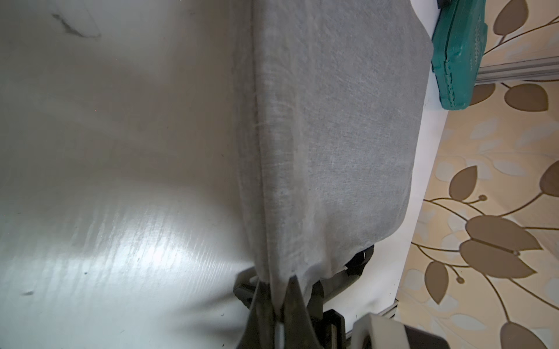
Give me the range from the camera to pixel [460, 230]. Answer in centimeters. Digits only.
57.7
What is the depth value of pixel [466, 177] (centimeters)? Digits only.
59.5
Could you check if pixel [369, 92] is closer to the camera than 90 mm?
no
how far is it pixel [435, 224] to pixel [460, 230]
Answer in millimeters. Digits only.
58
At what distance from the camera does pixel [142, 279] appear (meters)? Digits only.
0.126
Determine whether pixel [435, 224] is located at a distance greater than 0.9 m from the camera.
no
